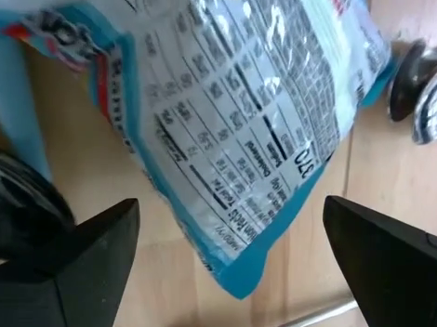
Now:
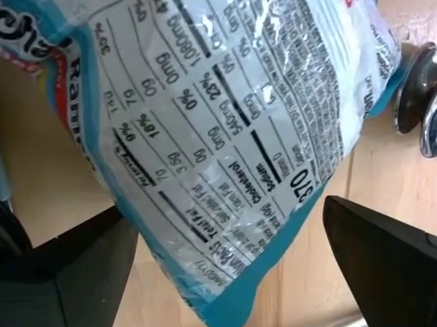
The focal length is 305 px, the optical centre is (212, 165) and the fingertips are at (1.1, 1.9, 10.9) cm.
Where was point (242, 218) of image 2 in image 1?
[255, 189]
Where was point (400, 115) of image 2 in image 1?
[392, 106]
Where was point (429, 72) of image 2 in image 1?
[419, 67]
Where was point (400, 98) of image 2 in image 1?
[391, 91]
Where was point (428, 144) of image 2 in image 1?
[419, 132]
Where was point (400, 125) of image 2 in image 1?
[392, 114]
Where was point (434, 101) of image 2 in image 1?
[424, 93]
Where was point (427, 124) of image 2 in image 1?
[418, 113]
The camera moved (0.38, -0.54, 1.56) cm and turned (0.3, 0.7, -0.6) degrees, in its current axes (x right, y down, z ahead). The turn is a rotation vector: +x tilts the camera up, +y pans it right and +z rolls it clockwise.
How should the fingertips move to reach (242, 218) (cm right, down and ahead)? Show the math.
Match in image 1: (255, 189)
Lens distortion: small
With the camera's turn undone = (255, 189) rotated by (-0.3, -0.7, 0.6) degrees = (251, 191)
Disparity in y = 191 - 218 = -27 px
Pixels from centre = 191 - 165 = 26 px
Depth = (focal length * move down - pixels from centre * move ahead) / disparity = (305 * (-0.54) - 26 * 1.56) / (-27) = (-164.7 - 40.56) / (-27) = -205.26 / (-27) = 7.6 cm
Right of the camera = (x - centre x) * depth / focal length = (242 - 212) * 7.6 / 305 = 0.7 cm
Down from the camera = (y - centre y) * depth / focal length = (218 - 165) * 7.6 / 305 = 1.3 cm
From the fingertips = (right, down, depth) - fingertips = (0.7, 1.3, 7.6) - (1.1, 1.9, 10.9) = (-0.4, -0.6, -3.3) cm
Is that point where the fingertips would close? maybe
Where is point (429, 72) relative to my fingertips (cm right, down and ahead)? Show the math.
Match in image 1: (419, 67)
Lens distortion: small
With the camera's turn undone = (419, 67) rotated by (-0.3, -0.7, 0.6) degrees = (414, 72)
Disparity in x = 414 - 429 = -15 px
Pixels from centre = 414 - 212 = 202 px
Depth = (focal length * move right - pixels from centre * move ahead) / disparity = (305 * 0.38 - 202 * 1.56) / (-15) = (115.9 - 315.12) / (-15) = -199.22 / (-15) = 13.3 cm
Right of the camera = (x - centre x) * depth / focal length = (429 - 212) * 13.3 / 305 = 9.5 cm
Down from the camera = (y - centre y) * depth / focal length = (72 - 165) * 13.3 / 305 = -4.1 cm
From the fingertips = (right, down, depth) - fingertips = (9.5, -4.1, 13.3) - (1.1, 1.9, 10.9) = (8.4, -6.0, 2.4) cm
Is that point where the fingertips would close? no
